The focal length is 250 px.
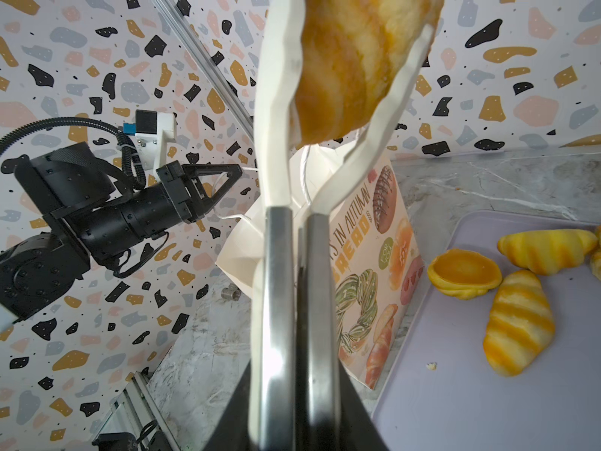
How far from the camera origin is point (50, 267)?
0.26m

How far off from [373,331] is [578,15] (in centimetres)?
48.7

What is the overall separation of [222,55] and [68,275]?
65.8 cm

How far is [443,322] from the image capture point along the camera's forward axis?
37.6cm

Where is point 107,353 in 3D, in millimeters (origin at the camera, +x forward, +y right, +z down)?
(623, -484, 301)

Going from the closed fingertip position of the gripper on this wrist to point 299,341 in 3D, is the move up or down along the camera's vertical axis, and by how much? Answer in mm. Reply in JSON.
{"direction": "up", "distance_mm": 21}

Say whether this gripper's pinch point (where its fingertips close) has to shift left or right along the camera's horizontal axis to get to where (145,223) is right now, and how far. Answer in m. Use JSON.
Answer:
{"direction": "left", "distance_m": 0.190}

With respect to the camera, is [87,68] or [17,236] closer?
[17,236]

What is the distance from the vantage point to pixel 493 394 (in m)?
0.30

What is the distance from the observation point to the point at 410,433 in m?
0.32

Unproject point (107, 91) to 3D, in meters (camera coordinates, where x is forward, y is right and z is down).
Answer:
(0.588, -0.459, -0.300)

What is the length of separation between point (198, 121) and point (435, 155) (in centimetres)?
65.5

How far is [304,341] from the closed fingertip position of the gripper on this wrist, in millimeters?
37

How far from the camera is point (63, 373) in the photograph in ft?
1.86

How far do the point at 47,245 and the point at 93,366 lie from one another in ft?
1.68

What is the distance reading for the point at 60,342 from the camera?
1.832ft

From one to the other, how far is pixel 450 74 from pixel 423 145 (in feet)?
0.52

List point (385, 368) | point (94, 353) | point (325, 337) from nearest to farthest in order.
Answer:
point (325, 337)
point (385, 368)
point (94, 353)

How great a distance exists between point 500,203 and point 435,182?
124mm

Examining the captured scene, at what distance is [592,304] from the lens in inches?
12.20

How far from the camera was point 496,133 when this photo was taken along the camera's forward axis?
0.51 metres

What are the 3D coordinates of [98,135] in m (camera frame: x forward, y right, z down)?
(0.583, -0.476, -0.198)

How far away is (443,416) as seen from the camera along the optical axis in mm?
315

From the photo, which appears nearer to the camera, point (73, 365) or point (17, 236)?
point (17, 236)

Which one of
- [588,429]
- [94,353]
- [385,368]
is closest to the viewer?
[588,429]

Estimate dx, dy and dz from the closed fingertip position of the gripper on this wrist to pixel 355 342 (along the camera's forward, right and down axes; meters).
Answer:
(0.214, 0.069, 0.083)

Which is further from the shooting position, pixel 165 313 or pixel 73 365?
pixel 165 313
